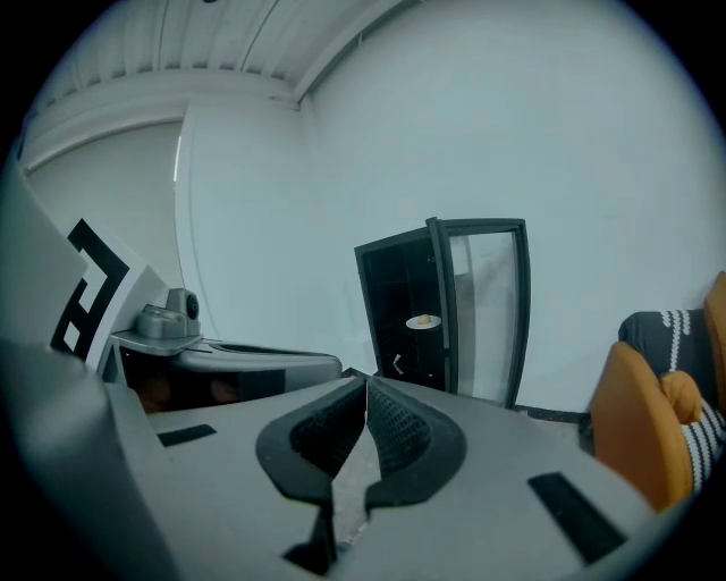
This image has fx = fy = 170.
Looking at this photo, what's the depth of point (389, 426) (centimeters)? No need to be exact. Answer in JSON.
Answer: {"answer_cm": 8}
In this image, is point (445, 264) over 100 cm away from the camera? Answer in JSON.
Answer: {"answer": false}
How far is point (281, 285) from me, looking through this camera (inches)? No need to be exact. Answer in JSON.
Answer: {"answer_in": 44}
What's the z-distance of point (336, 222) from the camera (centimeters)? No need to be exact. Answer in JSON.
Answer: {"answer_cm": 121}
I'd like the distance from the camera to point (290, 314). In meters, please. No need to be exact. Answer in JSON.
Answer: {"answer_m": 1.16}
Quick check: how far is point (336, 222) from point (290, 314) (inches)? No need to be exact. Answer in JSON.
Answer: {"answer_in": 29}
